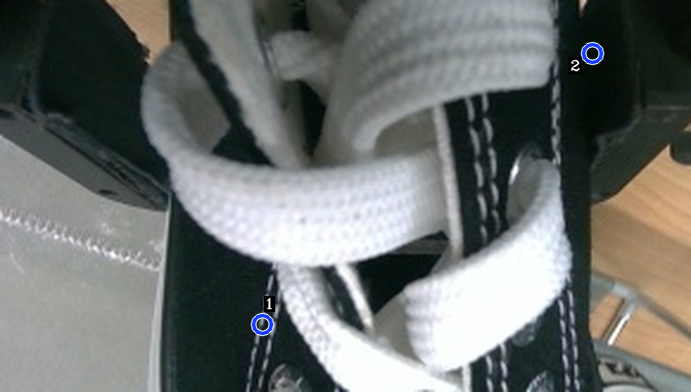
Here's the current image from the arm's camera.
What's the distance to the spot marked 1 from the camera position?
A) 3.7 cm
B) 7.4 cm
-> B
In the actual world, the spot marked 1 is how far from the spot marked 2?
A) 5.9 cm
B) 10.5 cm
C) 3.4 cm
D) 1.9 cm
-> A
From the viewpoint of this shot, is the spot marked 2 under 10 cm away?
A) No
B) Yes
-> B
